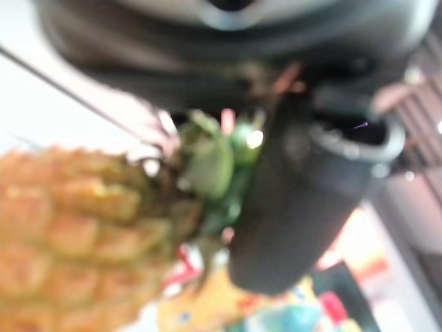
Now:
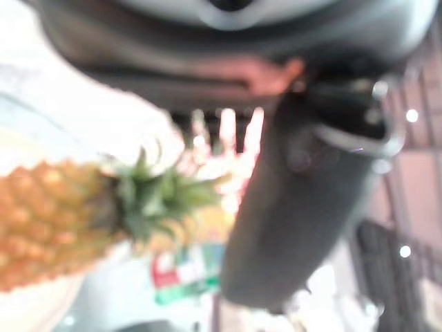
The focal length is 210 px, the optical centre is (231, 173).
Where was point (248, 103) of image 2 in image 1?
on the gripper
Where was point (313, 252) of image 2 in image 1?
on the gripper
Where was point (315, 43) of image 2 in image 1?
on the gripper
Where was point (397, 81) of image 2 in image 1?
on the gripper
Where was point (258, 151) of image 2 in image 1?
moved
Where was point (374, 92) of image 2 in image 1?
on the gripper
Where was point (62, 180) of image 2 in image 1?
moved
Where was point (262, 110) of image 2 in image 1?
on the gripper
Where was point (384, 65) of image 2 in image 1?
on the gripper
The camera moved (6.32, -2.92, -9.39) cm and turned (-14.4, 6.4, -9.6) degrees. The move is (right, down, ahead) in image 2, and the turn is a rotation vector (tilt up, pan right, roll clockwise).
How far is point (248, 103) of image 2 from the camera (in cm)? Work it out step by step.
In image 1: it moves with the camera, so can't triangulate
Estimated depth ~ 7.2 cm
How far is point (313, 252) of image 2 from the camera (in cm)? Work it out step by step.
In image 1: it moves with the camera, so can't triangulate
Estimated depth ~ 7.1 cm
